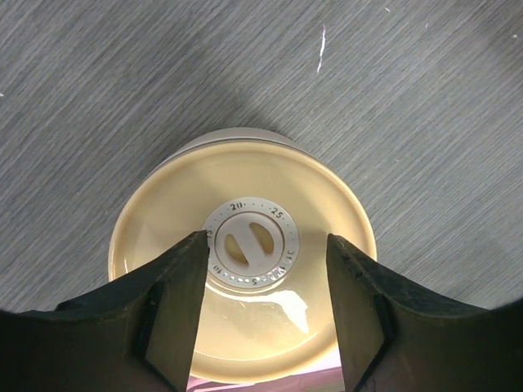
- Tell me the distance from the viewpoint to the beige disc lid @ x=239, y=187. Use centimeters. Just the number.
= 14.1
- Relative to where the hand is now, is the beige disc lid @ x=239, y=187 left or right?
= left
